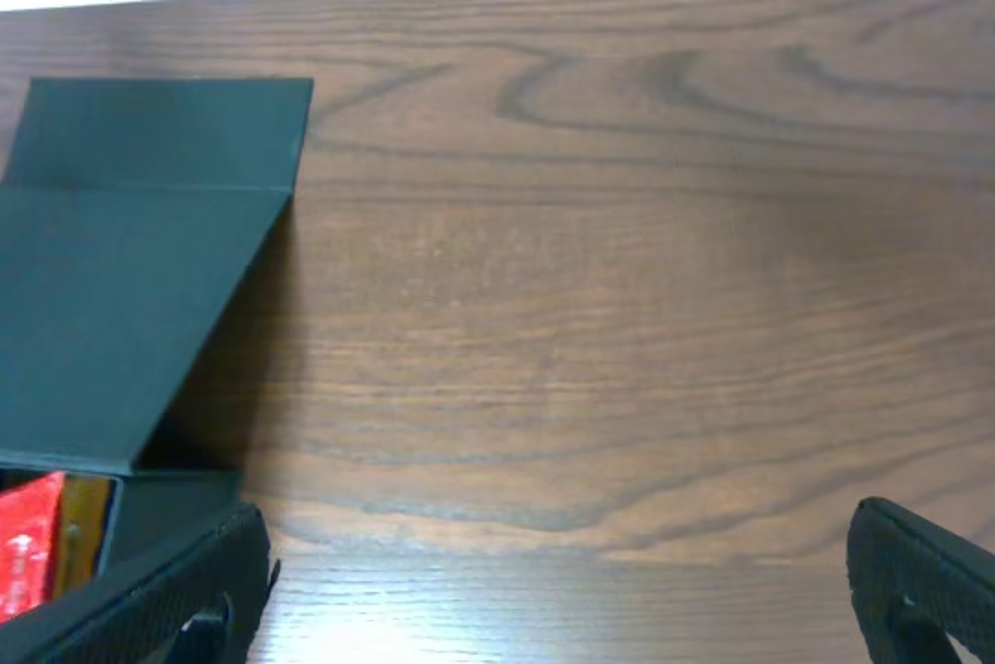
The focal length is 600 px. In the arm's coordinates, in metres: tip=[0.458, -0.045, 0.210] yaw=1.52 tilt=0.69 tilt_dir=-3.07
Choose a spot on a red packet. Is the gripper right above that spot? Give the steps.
Red packet: at (11, 519)
Going straight down, the gripper lands at: (592, 504)
Offset right in the picture ≈ -0.243 m
Offset up in the picture ≈ -0.006 m
Picture right, in the arm's axes = (cos(yaw), sin(yaw)) = (cos(1.52), sin(1.52)) = (0.051, 0.999)
Picture up, in the arm's axes = (-sin(yaw), cos(yaw)) = (-0.999, 0.051)
Move = offset right · picture right + offset up · picture up = -0.243 · (0.051, 0.999) + (-0.006) · (-0.999, 0.051) = (-0.006, -0.243) m
Target = tip + move = (0.458, -0.045) + (-0.006, -0.243) = (0.452, -0.288) m
Distance to move = √((-0.006)² + (-0.243)²) = 0.243 m
Lined up (within 0.02 m)? 0.243 ≥ 0.02, so no
